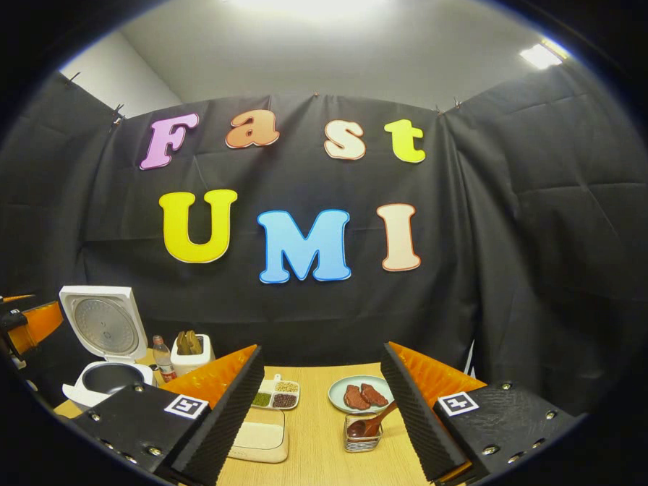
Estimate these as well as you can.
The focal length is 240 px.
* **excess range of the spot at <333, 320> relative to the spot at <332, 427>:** 0.46 m.
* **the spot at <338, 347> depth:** 0.84 m.
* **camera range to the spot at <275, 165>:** 0.90 m.
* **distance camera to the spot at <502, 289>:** 0.74 m.
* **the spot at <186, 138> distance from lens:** 0.85 m.
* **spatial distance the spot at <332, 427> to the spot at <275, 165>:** 1.03 m.
